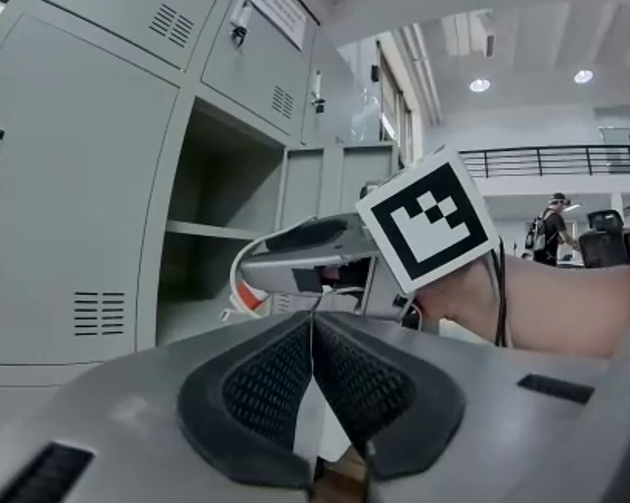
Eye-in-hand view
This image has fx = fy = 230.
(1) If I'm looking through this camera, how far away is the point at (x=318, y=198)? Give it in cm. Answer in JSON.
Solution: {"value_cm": 48.1}
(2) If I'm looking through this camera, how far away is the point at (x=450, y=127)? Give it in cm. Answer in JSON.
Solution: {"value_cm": 552.8}
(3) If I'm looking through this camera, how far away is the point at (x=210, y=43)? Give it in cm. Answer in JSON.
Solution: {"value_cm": 28.6}
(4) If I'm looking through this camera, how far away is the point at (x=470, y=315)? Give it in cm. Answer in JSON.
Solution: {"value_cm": 16.9}
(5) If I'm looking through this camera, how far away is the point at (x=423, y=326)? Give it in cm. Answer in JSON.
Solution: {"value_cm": 19.7}
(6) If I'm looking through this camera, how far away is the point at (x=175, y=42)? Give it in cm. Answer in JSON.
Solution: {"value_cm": 23.7}
